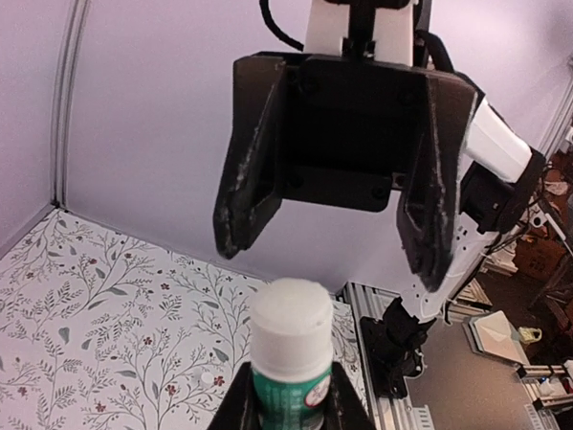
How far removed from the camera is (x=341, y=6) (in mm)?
115

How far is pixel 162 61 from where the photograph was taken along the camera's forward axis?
525 millimetres

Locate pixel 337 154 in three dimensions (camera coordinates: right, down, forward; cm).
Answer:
(2.3, -2.7, 14.5)

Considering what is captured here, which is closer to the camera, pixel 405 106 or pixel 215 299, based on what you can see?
pixel 405 106

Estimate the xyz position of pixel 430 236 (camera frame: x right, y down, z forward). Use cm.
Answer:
(4.0, 0.6, 8.5)

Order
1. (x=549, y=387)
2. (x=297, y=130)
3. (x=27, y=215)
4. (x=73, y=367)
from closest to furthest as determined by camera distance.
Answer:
1. (x=297, y=130)
2. (x=73, y=367)
3. (x=27, y=215)
4. (x=549, y=387)

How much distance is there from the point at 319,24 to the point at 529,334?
157.4 centimetres

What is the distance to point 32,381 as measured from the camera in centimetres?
30.8

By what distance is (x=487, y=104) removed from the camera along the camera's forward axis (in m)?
0.253

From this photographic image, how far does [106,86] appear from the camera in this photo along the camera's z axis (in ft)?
1.781

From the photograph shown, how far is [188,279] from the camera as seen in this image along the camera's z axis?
0.603 m

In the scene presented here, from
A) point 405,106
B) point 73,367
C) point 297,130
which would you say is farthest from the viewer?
point 73,367

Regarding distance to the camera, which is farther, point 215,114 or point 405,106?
point 215,114

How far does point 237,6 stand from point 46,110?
17.07 inches

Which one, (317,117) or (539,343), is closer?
(317,117)

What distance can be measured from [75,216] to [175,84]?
0.362 meters

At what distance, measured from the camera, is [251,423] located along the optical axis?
0.072m

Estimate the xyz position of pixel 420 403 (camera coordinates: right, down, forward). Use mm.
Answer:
(252, 357, 511)

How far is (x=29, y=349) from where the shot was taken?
0.344m

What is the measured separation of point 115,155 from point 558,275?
13.063 ft

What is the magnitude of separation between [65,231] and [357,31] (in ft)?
2.190

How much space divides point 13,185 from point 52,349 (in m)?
0.334

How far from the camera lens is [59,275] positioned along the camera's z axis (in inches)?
18.76
